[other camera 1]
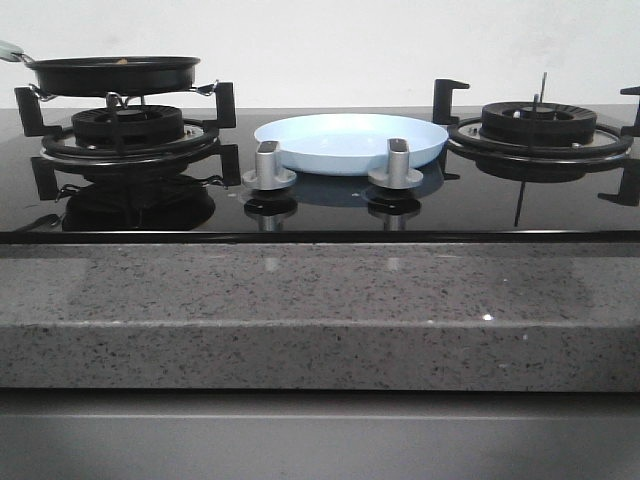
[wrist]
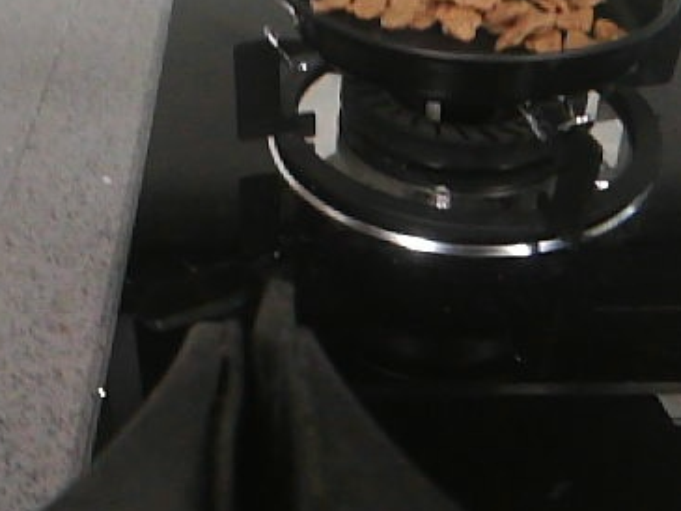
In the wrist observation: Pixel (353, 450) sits 3.5 inches from the camera.
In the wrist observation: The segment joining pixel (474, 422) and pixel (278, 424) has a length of 8.7 inches.
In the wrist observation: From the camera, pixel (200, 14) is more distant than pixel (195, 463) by 17.9 inches.
